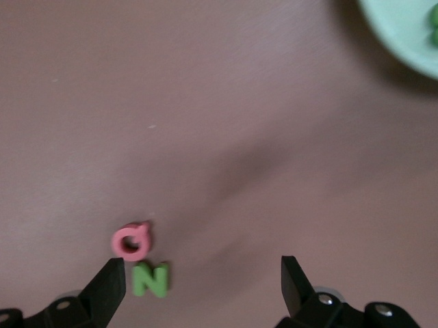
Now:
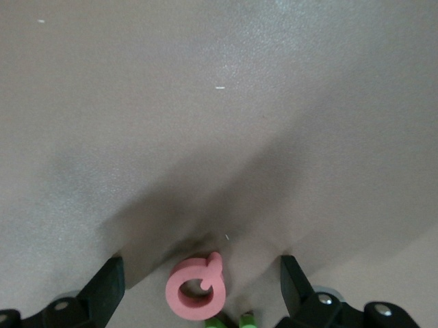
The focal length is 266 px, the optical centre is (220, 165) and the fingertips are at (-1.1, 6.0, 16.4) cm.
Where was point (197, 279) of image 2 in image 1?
[131, 236]
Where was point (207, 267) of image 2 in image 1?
[137, 229]
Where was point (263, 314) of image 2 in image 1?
[174, 264]
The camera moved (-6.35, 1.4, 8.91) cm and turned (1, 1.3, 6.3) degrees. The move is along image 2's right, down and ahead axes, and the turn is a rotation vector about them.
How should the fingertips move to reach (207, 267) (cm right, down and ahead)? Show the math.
In image 1: (137, 229)
Lens distortion: small
With the camera's turn undone = (137, 229) rotated by (-1, -1.3, -6.3) degrees = (138, 244)
Shift in x = 138 - 207 = -69 px
Pixels from centre = 138 - 220 = -82 px
Depth = (focal length * move right - pixels from centre * move ahead) / shift = (266 * (-6.35) - (-82) * 8.91) / (-69) = (-1689.1 - (-730.62)) / (-69) = -958.48 / (-69) = 13.9 cm
Right of the camera = (x - centre x) * depth / focal length = (207 - 220) * 13.9 / 266 = -0.7 cm
Down from the camera = (y - centre y) * depth / focal length = (267 - 165) * 13.9 / 266 = 5.3 cm
From the fingertips = (right, down, depth) - fingertips = (-0.7, 5.3, 13.9) - (-1.1, 6.0, 16.4) = (0.4, -0.7, -2.5) cm
Would closing now pinch that exact spot? yes
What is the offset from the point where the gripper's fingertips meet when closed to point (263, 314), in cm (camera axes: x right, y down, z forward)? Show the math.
In image 1: (174, 264)
Lens distortion: small
With the camera's turn undone = (174, 264) rotated by (-1, -1.3, -6.3) degrees = (179, 275)
Shift in x = 179 - 263 = -84 px
Pixels from centre = 179 - 220 = -41 px
Depth = (focal length * move right - pixels from centre * move ahead) / shift = (266 * (-6.35) - (-41) * 8.91) / (-84) = (-1689.1 - (-365.31)) / (-84) = -1323.79 / (-84) = 15.8 cm
Right of the camera = (x - centre x) * depth / focal length = (263 - 220) * 15.8 / 266 = 2.6 cm
Down from the camera = (y - centre y) * depth / focal length = (314 - 165) * 15.8 / 266 = 8.9 cm
From the fingertips = (right, down, depth) - fingertips = (2.6, 8.9, 15.8) - (-1.1, 6.0, 16.4) = (3.7, 2.9, -0.6) cm
Would closing now pinch that exact spot? no
